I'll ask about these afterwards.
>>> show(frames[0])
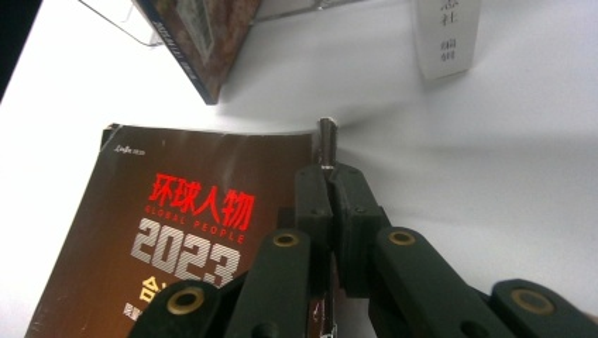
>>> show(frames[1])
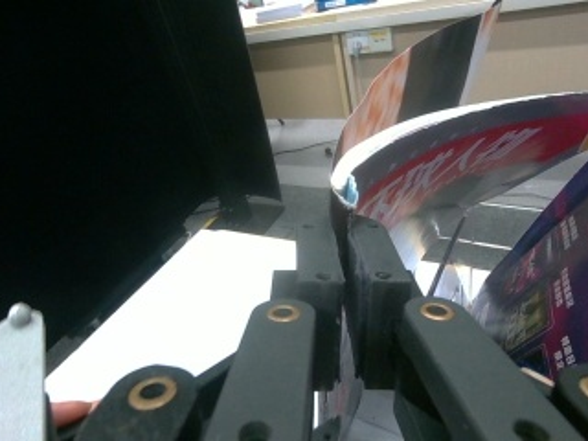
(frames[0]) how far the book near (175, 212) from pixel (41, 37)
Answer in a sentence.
As the crow flies, the book near (175, 212) to pixel (41, 37) is 388 mm.

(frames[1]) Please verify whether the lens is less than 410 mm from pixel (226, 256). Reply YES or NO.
NO.

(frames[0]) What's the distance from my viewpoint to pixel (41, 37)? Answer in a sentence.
Seen from the camera, pixel (41, 37) lies at a depth of 385 mm.

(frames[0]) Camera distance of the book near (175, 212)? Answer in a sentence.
The camera is separated from the book near (175, 212) by 166 mm.

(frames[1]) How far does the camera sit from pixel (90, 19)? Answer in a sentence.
The estimated depth of pixel (90, 19) from the camera is 1182 mm.

